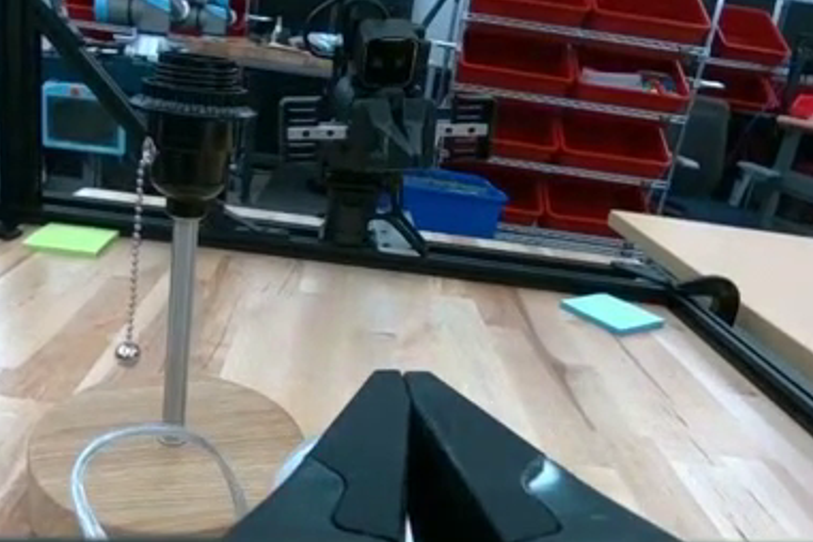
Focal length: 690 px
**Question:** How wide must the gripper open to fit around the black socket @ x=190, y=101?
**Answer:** 4.0 cm

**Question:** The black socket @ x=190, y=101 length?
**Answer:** 6.1 cm

